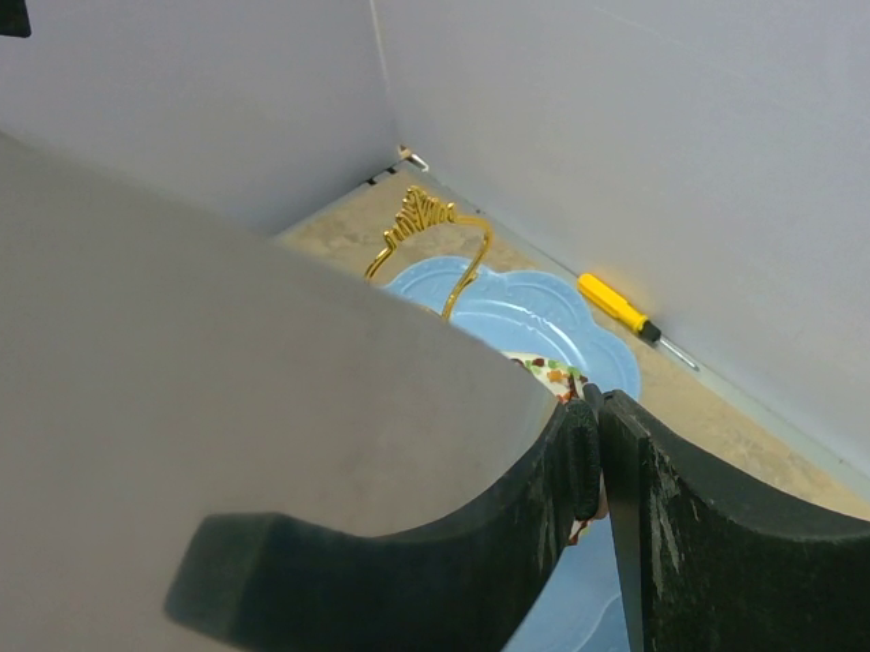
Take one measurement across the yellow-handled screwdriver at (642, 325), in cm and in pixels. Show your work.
Physical size ~ 14.3 cm
Edges: (577, 278), (698, 367)
Size in pixels = sqrt((698 - 577)**2 + (367 - 278)**2) = 150 px
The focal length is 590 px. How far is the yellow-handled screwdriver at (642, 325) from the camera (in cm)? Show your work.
Depth = focal length * physical size / size in pixels = 590 * 14.3 / 150 = 56.2 cm
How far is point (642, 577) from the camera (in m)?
0.101
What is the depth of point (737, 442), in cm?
47.0
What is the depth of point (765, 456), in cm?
46.2
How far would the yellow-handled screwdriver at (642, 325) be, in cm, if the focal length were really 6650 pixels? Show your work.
Depth = focal length * physical size / size in pixels = 6650 * 14.3 / 150 = 634.0 cm
